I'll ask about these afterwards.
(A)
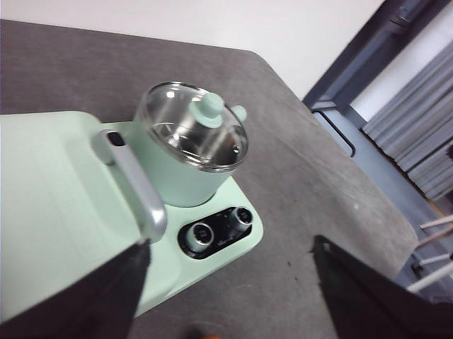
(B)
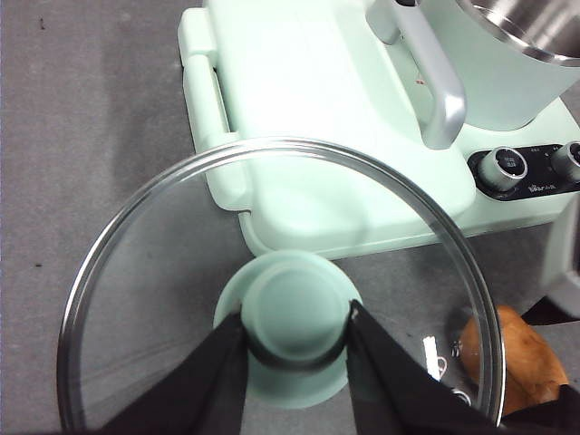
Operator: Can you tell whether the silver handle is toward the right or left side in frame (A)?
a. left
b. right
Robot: a
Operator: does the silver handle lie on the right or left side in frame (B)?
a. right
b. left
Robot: a
